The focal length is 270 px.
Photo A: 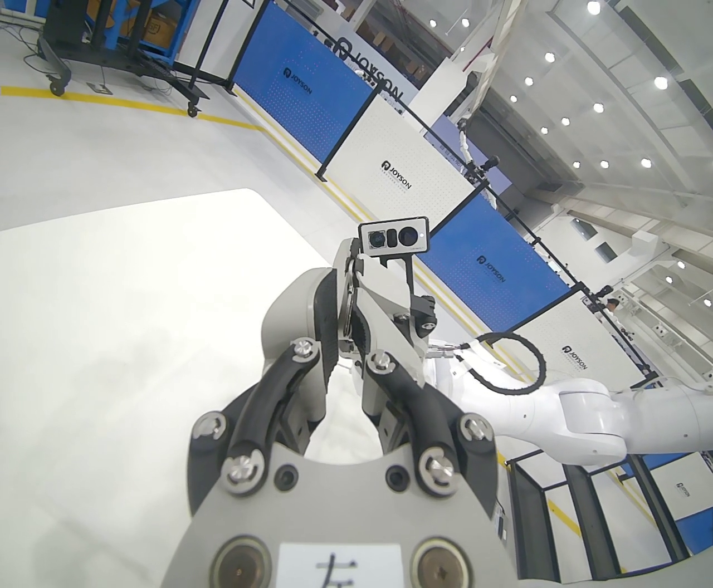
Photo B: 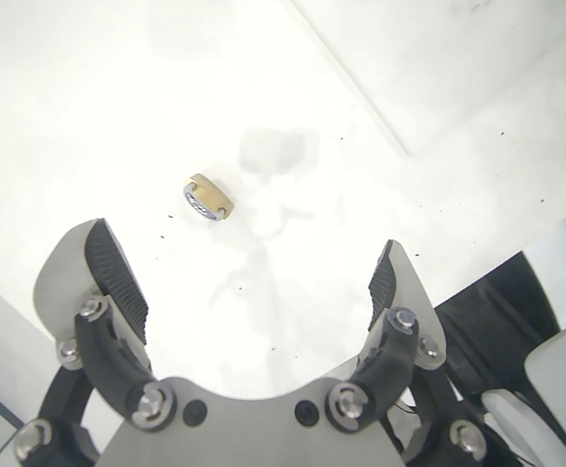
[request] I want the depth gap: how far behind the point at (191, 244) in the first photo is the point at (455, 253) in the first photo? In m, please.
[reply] Subtracting the depth of the point at (191, 244) in the first photo from that of the point at (455, 253) in the first photo gives 2.69 metres.
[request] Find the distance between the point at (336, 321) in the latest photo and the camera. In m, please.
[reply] The depth of the point at (336, 321) in the latest photo is 0.31 metres.
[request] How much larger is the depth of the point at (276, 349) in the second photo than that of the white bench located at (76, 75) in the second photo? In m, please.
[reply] The extra depth of the point at (276, 349) in the second photo over the white bench located at (76, 75) in the second photo is 0.11 metres.
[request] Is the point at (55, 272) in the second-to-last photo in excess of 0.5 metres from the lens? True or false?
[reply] false
